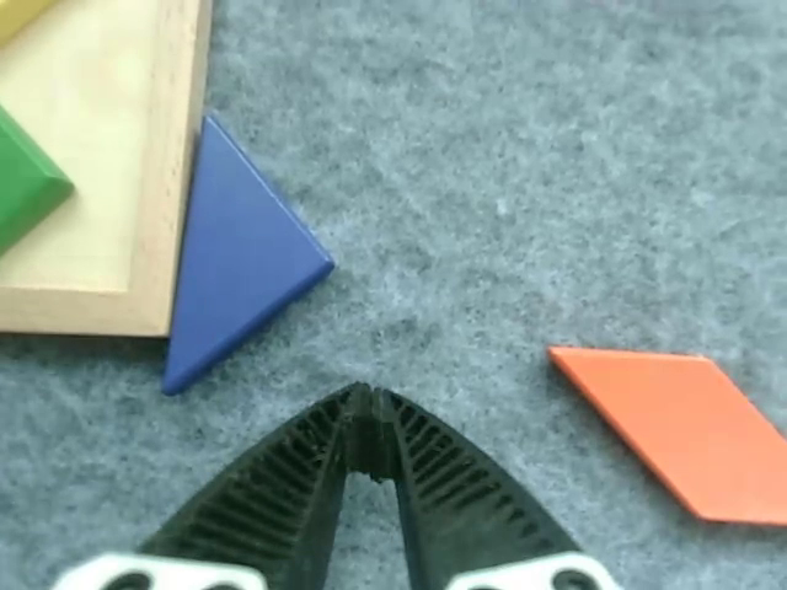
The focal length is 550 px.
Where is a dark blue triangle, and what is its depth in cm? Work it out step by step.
Location: (235, 252)
Edge pixels: (182, 254), (323, 276)
Span in the image = sqrt((323 - 182)^2 + (276 - 254)^2) = 143 px
True span ≈ 3.2 cm
Distance from the camera = focal length * true span / span in the image = 550 * 3.2 / 143 = 12.3 cm
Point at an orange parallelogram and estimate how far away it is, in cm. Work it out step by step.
Location: (676, 424)
Edge pixels: (642, 460), (729, 378)
Span in the image = sqrt((729 - 642)^2 + (460 - 378)^2) = 120 px
True span ≈ 2.7 cm
Distance from the camera = focal length * true span / span in the image = 550 * 2.7 / 120 = 12.4 cm
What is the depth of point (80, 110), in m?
0.14
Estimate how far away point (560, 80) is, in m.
0.14
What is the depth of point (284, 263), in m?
0.13
